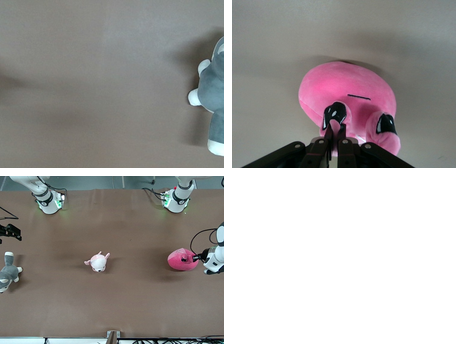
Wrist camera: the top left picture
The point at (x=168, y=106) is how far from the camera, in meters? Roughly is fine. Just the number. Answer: 0.58
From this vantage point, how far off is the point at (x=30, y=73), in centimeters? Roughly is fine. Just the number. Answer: 56
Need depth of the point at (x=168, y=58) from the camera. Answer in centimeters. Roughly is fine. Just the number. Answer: 56
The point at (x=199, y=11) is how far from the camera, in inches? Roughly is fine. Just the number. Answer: 22
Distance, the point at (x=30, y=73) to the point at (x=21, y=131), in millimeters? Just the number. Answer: 150
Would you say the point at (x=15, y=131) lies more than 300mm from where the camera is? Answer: yes
